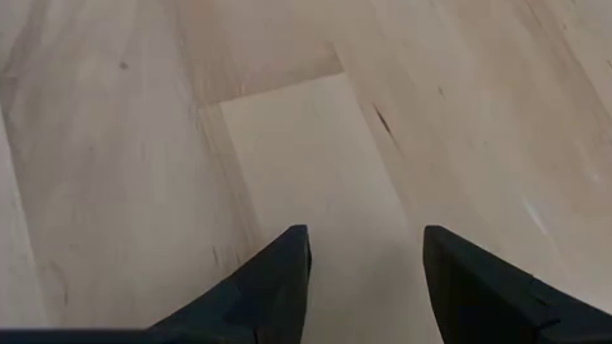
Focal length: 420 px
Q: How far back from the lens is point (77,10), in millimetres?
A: 125 mm
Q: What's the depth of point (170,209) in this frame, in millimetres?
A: 114 mm
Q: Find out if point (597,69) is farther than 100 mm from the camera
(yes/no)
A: Yes
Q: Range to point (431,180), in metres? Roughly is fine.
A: 0.13 m
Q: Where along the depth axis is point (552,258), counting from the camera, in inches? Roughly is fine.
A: 5 in
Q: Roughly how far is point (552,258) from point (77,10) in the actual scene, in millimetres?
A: 164 mm
